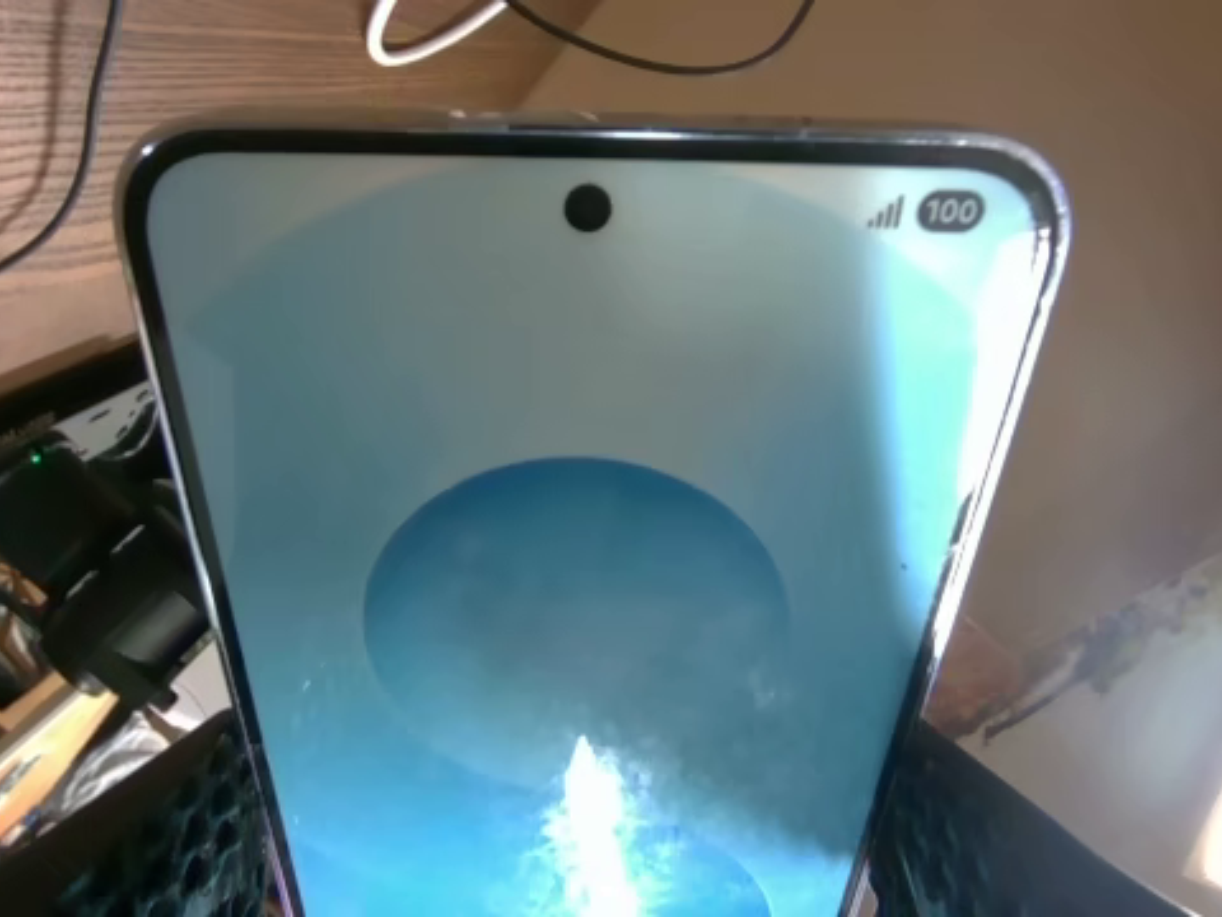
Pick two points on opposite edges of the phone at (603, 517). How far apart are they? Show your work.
True span ≈ 7.2 cm
Edges: (187, 517), (983, 517)
Span in pixels = 983 - 187 = 796 px
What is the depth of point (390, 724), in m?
0.084
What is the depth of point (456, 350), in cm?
6.7
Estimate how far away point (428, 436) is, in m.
0.070
